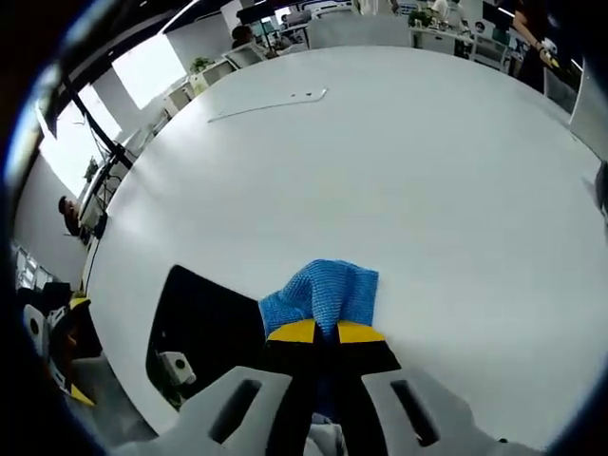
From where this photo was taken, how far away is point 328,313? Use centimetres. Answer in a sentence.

The estimated depth of point 328,313 from the camera is 10.0 centimetres.

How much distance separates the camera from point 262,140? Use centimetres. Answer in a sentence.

Along the camera's viewing axis, point 262,140 is 27.0 centimetres out.

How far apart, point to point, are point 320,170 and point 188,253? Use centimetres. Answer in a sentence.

The actual distance between point 320,170 and point 188,253 is close to 18.0 centimetres.

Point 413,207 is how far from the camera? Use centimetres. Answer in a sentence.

The estimated depth of point 413,207 from the camera is 16.5 centimetres.

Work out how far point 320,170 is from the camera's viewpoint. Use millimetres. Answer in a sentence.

Looking through the camera, point 320,170 is about 210 millimetres away.

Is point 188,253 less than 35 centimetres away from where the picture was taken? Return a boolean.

true

